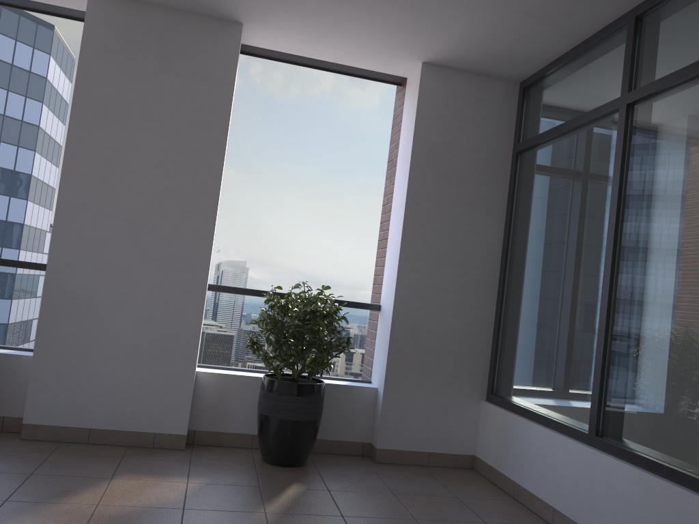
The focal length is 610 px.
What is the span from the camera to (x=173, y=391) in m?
3.97

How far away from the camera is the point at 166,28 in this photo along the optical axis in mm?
4046

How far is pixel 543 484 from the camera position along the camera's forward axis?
11.5ft

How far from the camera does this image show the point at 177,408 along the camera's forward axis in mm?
3974

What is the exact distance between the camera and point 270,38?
4339 mm

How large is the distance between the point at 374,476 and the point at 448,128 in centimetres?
250

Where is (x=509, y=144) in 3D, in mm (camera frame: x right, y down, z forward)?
(1204, -886, 4554)

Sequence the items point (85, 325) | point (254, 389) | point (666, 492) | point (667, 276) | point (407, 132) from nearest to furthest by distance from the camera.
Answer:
point (666, 492) < point (667, 276) < point (85, 325) < point (254, 389) < point (407, 132)

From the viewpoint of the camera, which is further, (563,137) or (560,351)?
(563,137)

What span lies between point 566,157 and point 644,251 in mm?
1027

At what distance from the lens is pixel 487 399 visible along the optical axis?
14.5ft

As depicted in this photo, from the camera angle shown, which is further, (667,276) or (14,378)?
(14,378)

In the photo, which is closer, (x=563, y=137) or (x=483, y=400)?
(x=563, y=137)

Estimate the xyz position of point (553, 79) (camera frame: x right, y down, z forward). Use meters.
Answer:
(1.40, -1.25, 4.15)

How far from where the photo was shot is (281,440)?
3830mm

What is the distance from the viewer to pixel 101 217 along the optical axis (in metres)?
3.92

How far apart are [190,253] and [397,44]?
2.01 m

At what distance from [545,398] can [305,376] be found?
160cm

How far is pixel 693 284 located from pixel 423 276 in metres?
1.95

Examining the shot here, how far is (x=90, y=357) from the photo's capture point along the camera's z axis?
3871 mm

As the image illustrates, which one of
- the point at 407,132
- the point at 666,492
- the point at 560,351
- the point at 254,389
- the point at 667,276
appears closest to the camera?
the point at 666,492

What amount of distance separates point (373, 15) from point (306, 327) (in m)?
2.00

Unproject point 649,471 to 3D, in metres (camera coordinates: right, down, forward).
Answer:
(1.37, 0.96, 2.76)
